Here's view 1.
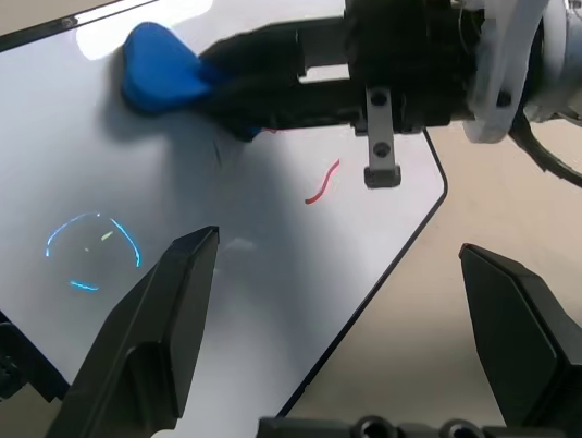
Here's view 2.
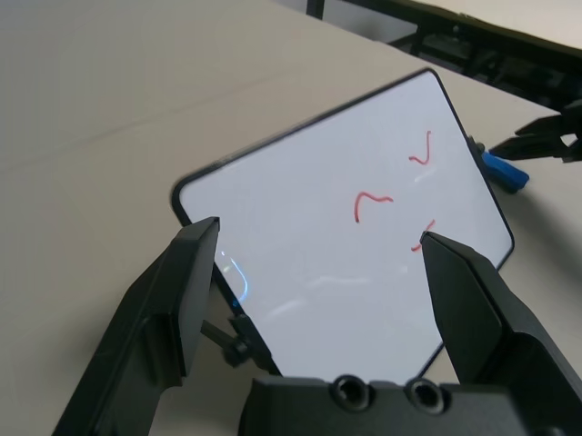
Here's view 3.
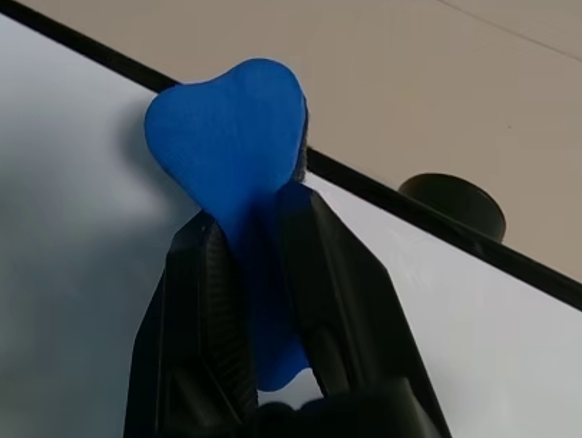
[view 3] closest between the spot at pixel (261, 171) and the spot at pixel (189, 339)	the spot at pixel (189, 339)
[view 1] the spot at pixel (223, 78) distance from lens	214 mm
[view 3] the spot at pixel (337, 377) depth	81 mm
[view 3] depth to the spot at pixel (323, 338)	85 mm
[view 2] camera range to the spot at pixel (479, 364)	87 mm
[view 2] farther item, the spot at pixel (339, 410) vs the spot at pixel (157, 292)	the spot at pixel (157, 292)
